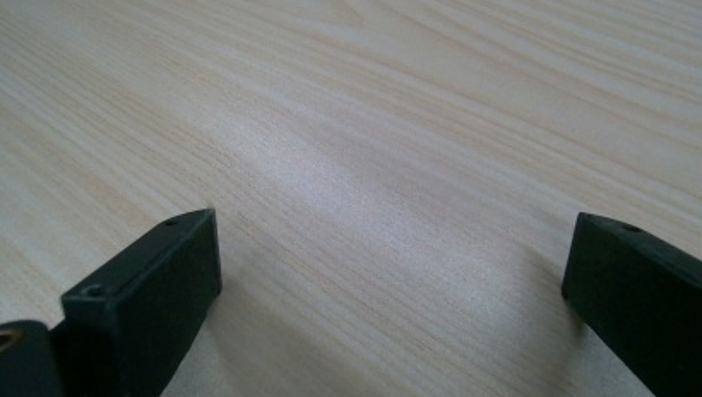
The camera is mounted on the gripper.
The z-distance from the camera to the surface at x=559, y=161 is 116mm.
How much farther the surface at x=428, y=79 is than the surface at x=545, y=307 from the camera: 36mm.
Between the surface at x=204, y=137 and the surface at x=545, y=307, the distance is 113mm.
